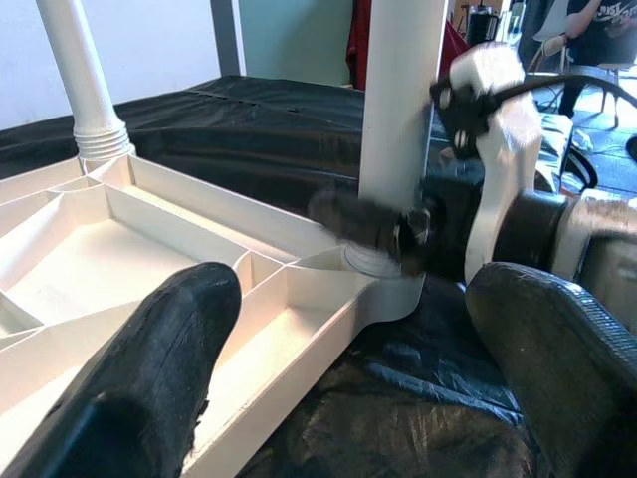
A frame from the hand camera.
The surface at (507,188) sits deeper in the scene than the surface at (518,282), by 9.3cm.
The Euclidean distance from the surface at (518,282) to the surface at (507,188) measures 10.6cm.
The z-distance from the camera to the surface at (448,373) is 21.3cm.
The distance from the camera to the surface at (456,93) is 18.0cm.
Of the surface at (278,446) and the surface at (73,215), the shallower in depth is the surface at (278,446).
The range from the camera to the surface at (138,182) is 37.2cm.
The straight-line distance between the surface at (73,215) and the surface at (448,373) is 30.8cm.
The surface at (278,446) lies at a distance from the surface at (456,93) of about 17.7cm.
